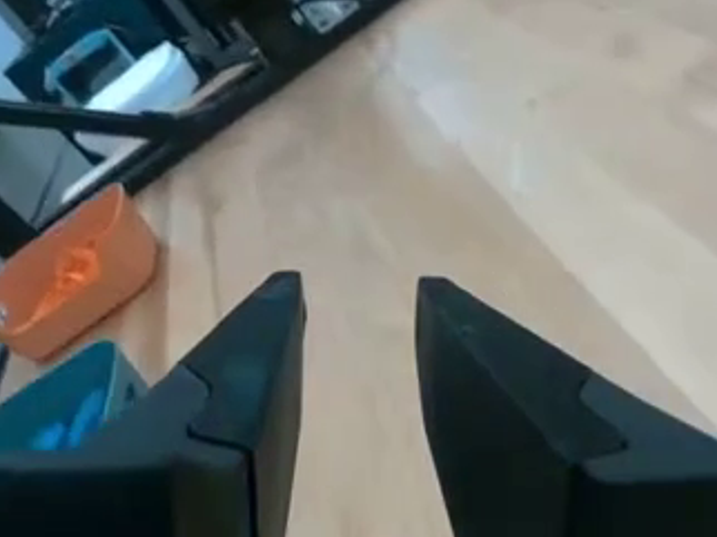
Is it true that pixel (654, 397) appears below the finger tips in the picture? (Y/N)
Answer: Y
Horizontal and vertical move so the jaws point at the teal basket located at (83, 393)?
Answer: 5.3 inches to the left, 8.2 inches down
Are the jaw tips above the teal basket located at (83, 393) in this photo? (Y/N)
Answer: Y
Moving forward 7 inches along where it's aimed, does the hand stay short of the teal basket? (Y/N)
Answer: Y
